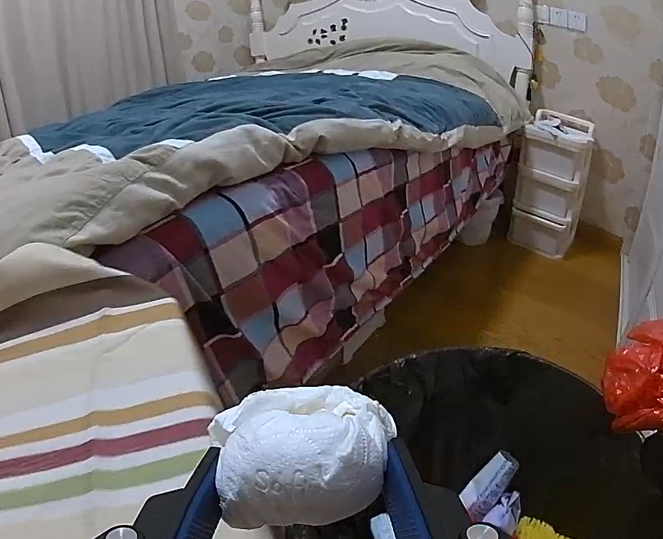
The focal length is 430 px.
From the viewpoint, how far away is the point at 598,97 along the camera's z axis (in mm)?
1530

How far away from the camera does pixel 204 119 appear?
56.8cm

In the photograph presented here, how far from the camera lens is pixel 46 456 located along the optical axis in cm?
16.9

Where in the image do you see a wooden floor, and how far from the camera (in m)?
(493, 299), 1.393 m

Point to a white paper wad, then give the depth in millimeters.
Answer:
[298, 467], 91 millimeters

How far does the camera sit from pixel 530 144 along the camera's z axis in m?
1.520

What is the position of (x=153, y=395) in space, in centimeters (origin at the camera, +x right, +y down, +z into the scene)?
(-9.6, 6.6, 20.9)

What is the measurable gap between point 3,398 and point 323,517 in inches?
9.25

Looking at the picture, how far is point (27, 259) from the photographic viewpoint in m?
0.273

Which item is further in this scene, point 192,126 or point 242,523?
point 192,126

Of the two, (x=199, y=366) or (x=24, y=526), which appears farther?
(x=199, y=366)

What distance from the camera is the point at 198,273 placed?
0.482 metres

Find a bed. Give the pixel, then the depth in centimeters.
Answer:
(298,176), 62.3 centimeters

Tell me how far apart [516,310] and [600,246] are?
0.854 metres

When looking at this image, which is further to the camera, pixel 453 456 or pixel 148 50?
pixel 148 50

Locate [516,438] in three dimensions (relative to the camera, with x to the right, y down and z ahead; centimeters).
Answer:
(16.5, 13.9, 32.5)

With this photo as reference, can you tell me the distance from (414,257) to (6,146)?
1098mm

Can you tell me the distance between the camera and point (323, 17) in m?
2.041

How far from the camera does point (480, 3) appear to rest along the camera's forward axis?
5.314 feet

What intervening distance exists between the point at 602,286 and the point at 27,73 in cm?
262.5
